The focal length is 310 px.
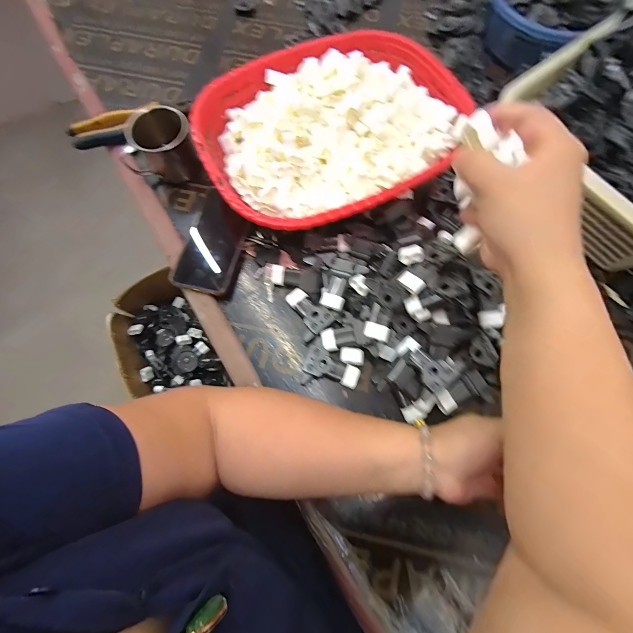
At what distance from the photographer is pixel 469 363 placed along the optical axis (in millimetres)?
367

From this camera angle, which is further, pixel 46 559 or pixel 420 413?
pixel 420 413

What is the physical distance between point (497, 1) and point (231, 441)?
0.757 metres

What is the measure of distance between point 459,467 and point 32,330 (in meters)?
1.578

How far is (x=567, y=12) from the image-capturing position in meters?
0.484

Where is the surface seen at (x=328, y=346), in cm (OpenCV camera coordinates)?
(1.5, 3.6, 37.2)

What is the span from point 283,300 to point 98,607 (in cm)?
31.1

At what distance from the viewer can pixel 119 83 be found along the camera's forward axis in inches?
20.66

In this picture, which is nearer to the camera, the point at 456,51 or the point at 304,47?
the point at 304,47

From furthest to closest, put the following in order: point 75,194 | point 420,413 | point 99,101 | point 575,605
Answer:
point 75,194 → point 99,101 → point 420,413 → point 575,605

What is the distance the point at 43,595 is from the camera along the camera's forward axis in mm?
142

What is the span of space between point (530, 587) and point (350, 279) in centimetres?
30.7

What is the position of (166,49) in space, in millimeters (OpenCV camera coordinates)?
(-267, -476, 544)

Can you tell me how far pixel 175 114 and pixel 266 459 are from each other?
1.451ft

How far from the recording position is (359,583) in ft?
1.030

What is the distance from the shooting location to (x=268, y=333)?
15.66 inches

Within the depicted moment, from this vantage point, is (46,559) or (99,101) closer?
(46,559)

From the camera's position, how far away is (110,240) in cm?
120.4

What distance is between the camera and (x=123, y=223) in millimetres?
1188

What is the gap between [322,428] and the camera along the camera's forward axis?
303 mm

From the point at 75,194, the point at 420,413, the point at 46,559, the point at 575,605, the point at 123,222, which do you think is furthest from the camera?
the point at 123,222

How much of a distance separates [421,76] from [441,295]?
0.333 metres

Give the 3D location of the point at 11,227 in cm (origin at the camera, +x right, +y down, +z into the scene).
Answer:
(-108.8, -31.9, 108.9)
